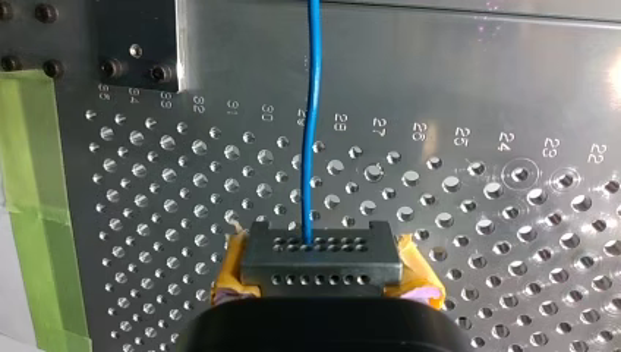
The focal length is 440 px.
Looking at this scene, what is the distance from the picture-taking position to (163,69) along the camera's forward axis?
23.3 cm

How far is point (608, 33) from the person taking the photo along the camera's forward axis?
0.186 meters

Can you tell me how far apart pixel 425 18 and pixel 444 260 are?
0.124m

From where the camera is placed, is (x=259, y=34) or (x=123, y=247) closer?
(x=259, y=34)

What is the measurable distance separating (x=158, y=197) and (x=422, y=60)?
0.172 m

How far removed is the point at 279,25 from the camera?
0.718ft

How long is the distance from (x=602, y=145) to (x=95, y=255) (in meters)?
0.303

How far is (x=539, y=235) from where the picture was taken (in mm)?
222

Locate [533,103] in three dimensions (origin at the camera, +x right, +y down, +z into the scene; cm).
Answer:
(10.1, -3.9, 20.2)

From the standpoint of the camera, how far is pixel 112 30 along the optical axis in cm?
23.8

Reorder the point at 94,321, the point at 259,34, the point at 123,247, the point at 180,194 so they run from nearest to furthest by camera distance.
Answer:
the point at 259,34
the point at 180,194
the point at 123,247
the point at 94,321

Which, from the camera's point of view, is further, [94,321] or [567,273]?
[94,321]

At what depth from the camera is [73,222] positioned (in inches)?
11.62

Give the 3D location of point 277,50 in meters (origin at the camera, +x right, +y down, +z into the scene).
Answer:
(-0.018, -0.070, 0.223)

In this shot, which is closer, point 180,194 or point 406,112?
point 406,112

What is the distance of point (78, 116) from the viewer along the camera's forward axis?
266 millimetres

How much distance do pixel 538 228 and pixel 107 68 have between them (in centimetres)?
24.2

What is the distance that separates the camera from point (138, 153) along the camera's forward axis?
264 millimetres

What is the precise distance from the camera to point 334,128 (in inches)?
9.02

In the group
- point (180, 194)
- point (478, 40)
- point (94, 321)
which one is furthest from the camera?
point (94, 321)

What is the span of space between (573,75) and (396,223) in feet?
0.352

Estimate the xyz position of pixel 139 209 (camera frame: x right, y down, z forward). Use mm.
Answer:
(-108, 13, 278)

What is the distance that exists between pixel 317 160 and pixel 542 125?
110 mm
